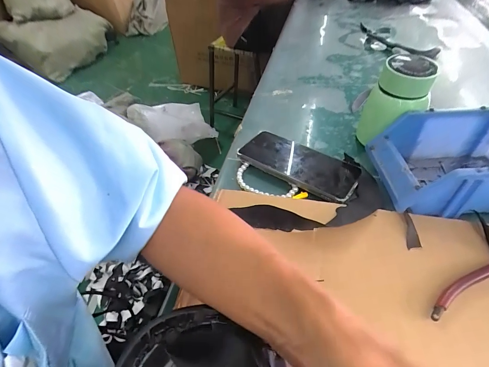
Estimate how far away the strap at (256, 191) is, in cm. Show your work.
Edges: (237, 171), (292, 197)
Physical span ≈ 8.1 cm
Span in pixels = sqrt((292 - 237)^2 + (197 - 171)^2) = 61 px
Focal length ≈ 270 px
Depth = focal length * physical span / span in pixels = 270 * 8.1 / 61 = 35.9 cm
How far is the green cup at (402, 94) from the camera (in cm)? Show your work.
Edges: (410, 54), (364, 145)
Physical span ≈ 14.2 cm
Span in pixels = sqrt((410 - 364)^2 + (145 - 54)^2) = 102 px
Depth = focal length * physical span / span in pixels = 270 * 14.2 / 102 = 37.6 cm
